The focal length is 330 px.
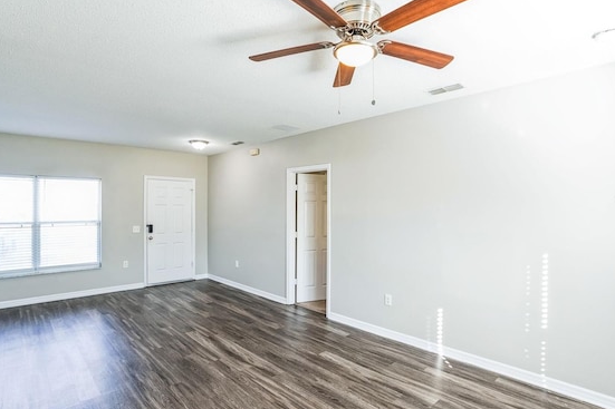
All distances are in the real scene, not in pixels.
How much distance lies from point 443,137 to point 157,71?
2.76 meters

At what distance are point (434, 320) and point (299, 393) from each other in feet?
5.29

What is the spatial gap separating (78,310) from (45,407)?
8.63 feet

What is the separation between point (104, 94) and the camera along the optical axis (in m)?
3.16

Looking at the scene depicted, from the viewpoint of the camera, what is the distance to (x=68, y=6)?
5.82ft

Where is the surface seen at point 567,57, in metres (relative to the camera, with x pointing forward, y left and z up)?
(2.49, -1.91, 1.09)

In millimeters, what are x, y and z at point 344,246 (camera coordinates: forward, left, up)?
(4375, -477, -553)

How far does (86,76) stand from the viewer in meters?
2.74

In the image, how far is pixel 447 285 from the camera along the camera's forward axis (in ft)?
11.2

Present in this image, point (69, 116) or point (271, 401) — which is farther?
point (69, 116)

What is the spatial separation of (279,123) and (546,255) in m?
3.17

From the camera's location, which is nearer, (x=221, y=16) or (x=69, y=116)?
(x=221, y=16)

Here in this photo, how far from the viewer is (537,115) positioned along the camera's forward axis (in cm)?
289

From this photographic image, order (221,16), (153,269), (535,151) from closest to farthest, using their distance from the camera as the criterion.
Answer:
(221,16) < (535,151) < (153,269)

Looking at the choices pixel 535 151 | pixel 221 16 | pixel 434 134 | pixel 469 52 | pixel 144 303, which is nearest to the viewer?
pixel 221 16

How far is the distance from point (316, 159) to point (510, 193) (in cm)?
248

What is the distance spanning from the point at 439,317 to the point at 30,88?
14.9 feet

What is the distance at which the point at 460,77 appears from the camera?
2826 millimetres

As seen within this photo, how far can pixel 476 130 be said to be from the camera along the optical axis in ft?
10.6

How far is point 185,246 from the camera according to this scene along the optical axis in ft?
21.9

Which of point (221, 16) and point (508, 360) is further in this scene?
point (508, 360)

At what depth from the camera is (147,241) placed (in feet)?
20.2

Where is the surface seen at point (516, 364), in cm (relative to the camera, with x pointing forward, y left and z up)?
(299, -182, -140)
